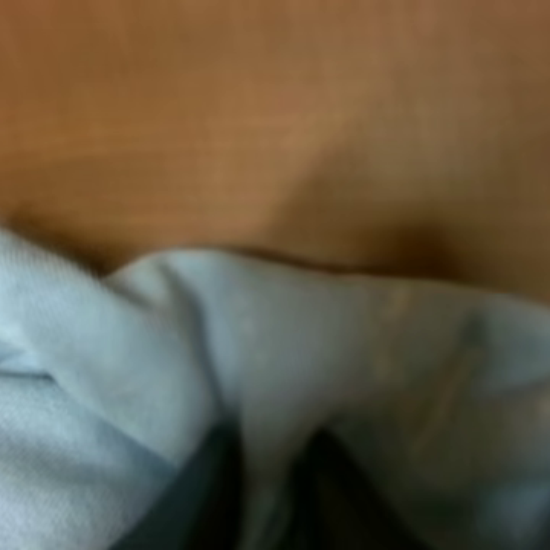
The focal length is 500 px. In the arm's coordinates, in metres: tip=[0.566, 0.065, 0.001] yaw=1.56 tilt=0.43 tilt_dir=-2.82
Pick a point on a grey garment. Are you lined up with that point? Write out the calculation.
Grey garment: at (116, 387)
Going straight down, the gripper lands at: (269, 454)
Offset right in the image ≈ -0.030 m
Offset up in the image ≈ 0.012 m
Image right, in the arm's axes = (cos(yaw), sin(yaw)) = (cos(1.56), sin(1.56)) = (0.011, 1.000)
Image up, in the arm's axes = (-sin(yaw), cos(yaw)) = (-1.000, 0.011)
Move = offset right × image right + offset up × image up = -0.030 × (0.011, 1.000) + 0.012 × (-1.000, 0.011) = (-0.012, -0.030) m
Goal = tip + move = (0.566, 0.065) + (-0.012, -0.030) = (0.554, 0.035) m
Distance to move = √((-0.012)² + (-0.030)²) = 0.032 m
Lined up (within 0.02 m)? 0.032 ≥ 0.02, so no
